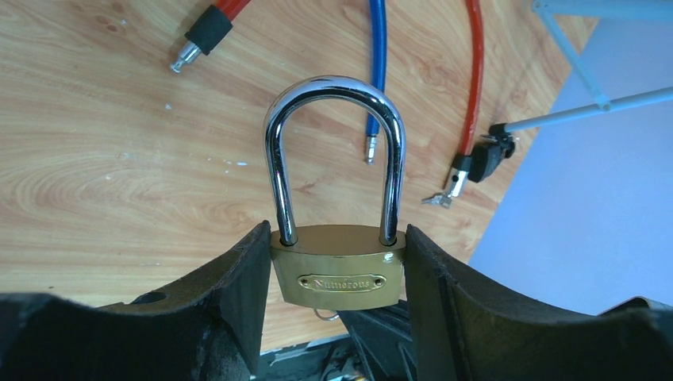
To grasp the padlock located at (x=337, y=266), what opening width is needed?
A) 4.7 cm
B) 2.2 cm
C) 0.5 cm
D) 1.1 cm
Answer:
A
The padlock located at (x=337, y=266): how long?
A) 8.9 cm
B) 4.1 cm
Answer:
A
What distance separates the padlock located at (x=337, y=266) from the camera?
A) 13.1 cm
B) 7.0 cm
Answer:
A
